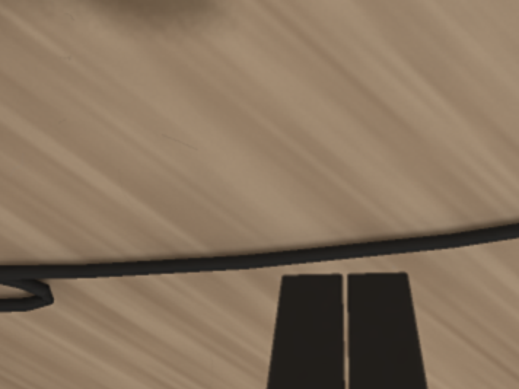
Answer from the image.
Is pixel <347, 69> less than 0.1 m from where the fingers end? Yep
